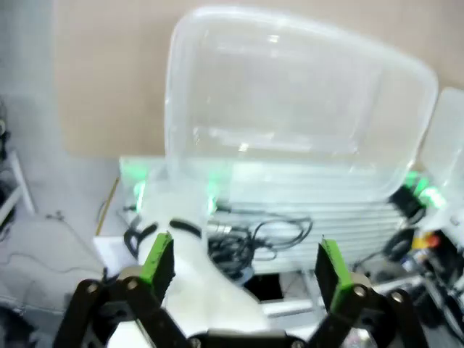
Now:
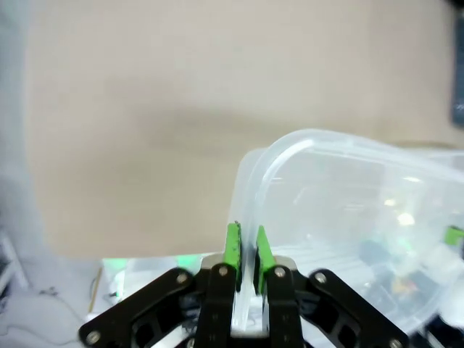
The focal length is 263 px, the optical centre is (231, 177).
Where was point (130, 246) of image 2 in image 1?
[161, 142]
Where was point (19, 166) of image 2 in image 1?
[34, 83]
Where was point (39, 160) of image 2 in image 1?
[65, 35]
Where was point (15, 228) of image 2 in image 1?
[25, 148]
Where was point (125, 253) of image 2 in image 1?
[154, 150]
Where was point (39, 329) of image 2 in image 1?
[42, 256]
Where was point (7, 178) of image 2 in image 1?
[20, 96]
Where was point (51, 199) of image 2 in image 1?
[73, 81]
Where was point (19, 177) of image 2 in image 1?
[32, 95]
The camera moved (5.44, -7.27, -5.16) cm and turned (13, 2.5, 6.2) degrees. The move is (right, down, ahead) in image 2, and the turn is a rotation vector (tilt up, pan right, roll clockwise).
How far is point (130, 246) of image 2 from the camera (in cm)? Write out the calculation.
In image 1: (161, 142)
Lens distortion: too large to triangulate
Depth ≈ 41.4 cm
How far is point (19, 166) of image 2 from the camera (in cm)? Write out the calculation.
In image 1: (34, 83)
Lens distortion: too large to triangulate
Depth ≈ 105.4 cm
